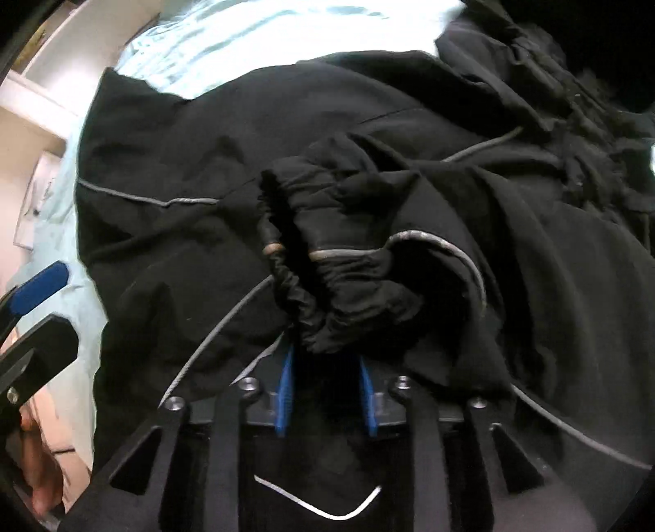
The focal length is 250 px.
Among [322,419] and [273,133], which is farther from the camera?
[273,133]

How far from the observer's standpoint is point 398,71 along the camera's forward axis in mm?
134

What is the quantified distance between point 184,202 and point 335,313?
0.149 metres

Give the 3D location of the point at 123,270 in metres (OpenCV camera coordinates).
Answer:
(-0.156, -0.001, 0.148)

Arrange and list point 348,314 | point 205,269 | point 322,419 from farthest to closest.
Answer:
point 205,269
point 322,419
point 348,314

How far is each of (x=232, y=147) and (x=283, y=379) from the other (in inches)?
6.47

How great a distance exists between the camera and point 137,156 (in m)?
0.178

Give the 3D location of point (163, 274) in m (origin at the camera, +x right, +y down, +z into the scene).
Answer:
(-0.108, 0.002, 0.144)

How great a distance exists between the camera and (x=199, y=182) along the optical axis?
0.165 metres

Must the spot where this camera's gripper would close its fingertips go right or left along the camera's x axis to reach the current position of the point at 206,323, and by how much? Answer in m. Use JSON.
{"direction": "left", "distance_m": 0.074}

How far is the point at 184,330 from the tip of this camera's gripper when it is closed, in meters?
0.091

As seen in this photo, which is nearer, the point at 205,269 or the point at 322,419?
the point at 322,419

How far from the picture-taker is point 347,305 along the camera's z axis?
79 mm

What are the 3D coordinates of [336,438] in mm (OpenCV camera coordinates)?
(6, 88, 110)

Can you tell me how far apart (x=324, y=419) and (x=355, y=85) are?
218mm

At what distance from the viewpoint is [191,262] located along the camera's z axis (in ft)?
0.490

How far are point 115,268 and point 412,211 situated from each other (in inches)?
8.12

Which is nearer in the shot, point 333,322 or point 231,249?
point 333,322

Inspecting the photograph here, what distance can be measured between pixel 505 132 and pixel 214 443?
220 mm

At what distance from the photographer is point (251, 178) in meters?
0.154

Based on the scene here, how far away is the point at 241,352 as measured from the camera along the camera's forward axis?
0.443 ft

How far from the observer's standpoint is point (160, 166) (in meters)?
0.178

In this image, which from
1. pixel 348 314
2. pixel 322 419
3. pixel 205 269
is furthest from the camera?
pixel 205 269

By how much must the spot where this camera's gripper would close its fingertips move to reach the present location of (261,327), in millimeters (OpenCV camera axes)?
(-37, -5, 4)

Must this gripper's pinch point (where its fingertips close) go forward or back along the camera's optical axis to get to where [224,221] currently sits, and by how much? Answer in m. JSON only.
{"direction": "forward", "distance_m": 0.025}

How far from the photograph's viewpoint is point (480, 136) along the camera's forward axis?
12.9cm

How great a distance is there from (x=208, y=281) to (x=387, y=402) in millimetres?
126
